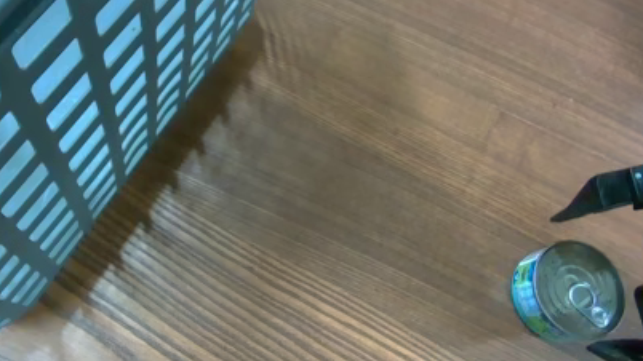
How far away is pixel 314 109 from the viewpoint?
0.45 m

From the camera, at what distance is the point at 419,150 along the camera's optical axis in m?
0.45

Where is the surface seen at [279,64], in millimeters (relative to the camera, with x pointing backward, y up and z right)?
(-458, 101, -38)

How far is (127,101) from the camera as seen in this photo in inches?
10.28

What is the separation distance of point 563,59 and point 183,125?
37.1cm

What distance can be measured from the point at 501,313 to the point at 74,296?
1.057ft

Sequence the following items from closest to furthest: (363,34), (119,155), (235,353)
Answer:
(119,155), (235,353), (363,34)

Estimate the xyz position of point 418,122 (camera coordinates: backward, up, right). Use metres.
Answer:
(-0.465, 0.050, 0.083)

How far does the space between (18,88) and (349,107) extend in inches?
12.53

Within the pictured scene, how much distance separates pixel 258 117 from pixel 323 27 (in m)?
0.11

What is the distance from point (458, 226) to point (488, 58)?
17.6 centimetres

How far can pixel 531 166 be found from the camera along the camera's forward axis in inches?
18.55

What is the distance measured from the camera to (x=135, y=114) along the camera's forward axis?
28.3 centimetres

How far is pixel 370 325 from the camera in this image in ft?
1.27

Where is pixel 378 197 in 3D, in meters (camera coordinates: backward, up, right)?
(-0.429, -0.014, 0.045)

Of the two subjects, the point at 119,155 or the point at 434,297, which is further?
the point at 434,297

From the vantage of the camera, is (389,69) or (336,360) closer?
(336,360)

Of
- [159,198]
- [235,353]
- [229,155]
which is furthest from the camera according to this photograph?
[229,155]

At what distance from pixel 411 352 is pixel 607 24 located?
0.40 m

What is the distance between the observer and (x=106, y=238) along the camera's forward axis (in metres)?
0.37

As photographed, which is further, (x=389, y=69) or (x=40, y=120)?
(x=389, y=69)

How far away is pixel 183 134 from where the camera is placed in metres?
0.41

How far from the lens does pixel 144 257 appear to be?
37.0cm
